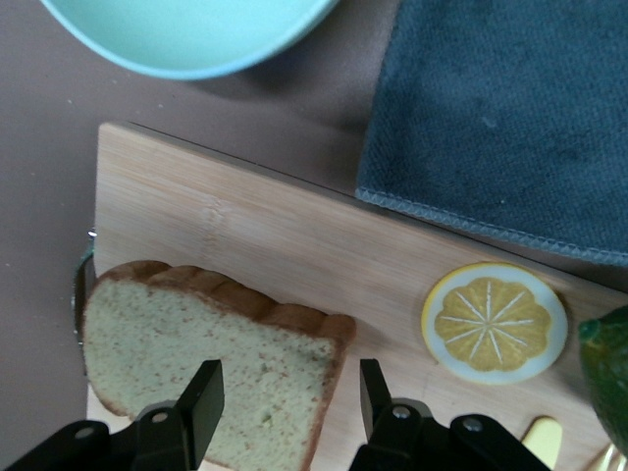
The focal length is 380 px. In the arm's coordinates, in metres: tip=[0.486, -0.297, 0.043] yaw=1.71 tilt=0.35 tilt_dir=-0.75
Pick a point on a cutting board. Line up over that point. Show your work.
Cutting board: at (180, 203)
Going straight down, the gripper lands at: (301, 354)
Gap right in the image: about -0.067 m
Gap up in the image: about 0.065 m
Image right, in the arm's axes = (cos(yaw), sin(yaw)) = (cos(1.71), sin(1.71)) = (-0.139, 0.990)
Image up, in the arm's axes = (-sin(yaw), cos(yaw)) = (-0.990, -0.139)
Move = gap right * image right + gap up * image up = -0.067 * (-0.139, 0.990) + 0.065 * (-0.990, -0.139) = (-0.055, -0.075) m
Target = tip + move = (0.486, -0.297) + (-0.055, -0.075) = (0.431, -0.372) m
Distance to move = sqrt((-0.055)^2 + (-0.075)^2) = 0.093 m
Already lined up (within 0.02 m)? 0.093 >= 0.02, so no
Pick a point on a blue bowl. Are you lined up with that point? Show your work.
Blue bowl: at (180, 39)
Going straight down, the gripper lands at: (301, 354)
Gap right in the image: about -0.042 m
Gap up in the image: about 0.134 m
Image right, in the arm's axes = (cos(yaw), sin(yaw)) = (cos(1.71), sin(1.71)) = (-0.139, 0.990)
Image up, in the arm's axes = (-sin(yaw), cos(yaw)) = (-0.990, -0.139)
Move = gap right * image right + gap up * image up = -0.042 * (-0.139, 0.990) + 0.134 * (-0.990, -0.139) = (-0.127, -0.060) m
Target = tip + move = (0.486, -0.297) + (-0.127, -0.060) = (0.359, -0.357) m
Distance to move = sqrt((-0.127)^2 + (-0.060)^2) = 0.140 m
Lined up (within 0.02 m)? 0.140 >= 0.02, so no
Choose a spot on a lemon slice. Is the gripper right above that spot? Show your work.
Lemon slice: at (494, 321)
Going straight down, the gripper lands at: (301, 354)
Gap right in the image: about 0.083 m
Gap up in the image: about 0.022 m
Image right, in the arm's axes = (cos(yaw), sin(yaw)) = (cos(1.71), sin(1.71)) = (-0.139, 0.990)
Image up, in the arm's axes = (-sin(yaw), cos(yaw)) = (-0.990, -0.139)
Move = gap right * image right + gap up * image up = 0.083 * (-0.139, 0.990) + 0.022 * (-0.990, -0.139) = (-0.033, 0.079) m
Target = tip + move = (0.486, -0.297) + (-0.033, 0.079) = (0.453, -0.218) m
Distance to move = sqrt((-0.033)^2 + 0.079^2) = 0.086 m
Lined up (within 0.02 m)? 0.086 >= 0.02, so no
